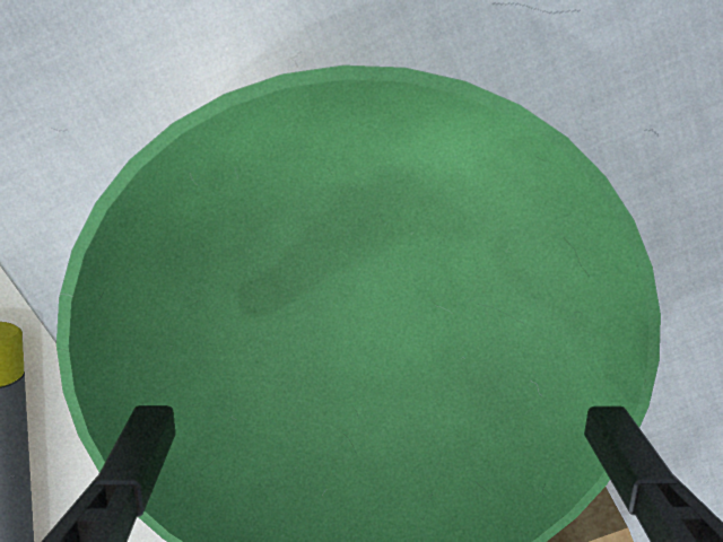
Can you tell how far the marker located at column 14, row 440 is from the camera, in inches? about 8.0 inches
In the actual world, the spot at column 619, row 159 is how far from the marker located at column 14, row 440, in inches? about 7.9 inches
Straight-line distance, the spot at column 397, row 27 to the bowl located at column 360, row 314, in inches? about 3.2 inches
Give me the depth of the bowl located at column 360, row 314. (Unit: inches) about 7.8 inches
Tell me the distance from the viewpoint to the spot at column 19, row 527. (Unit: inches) about 8.4 inches
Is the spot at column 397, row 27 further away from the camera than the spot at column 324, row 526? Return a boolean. false
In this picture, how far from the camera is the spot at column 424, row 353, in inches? about 8.0 inches
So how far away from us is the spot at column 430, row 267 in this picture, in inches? about 7.6 inches
